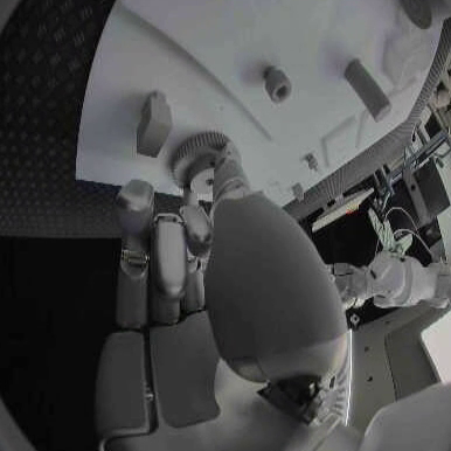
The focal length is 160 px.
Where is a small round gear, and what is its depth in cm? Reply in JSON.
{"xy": [199, 159], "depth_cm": 12.4}
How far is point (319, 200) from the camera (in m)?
0.528
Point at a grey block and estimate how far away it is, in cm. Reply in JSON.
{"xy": [153, 124], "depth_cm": 6.5}
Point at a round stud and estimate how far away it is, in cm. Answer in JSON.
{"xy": [277, 83], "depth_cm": 6.6}
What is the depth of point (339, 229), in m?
2.338
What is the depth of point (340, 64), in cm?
7.4
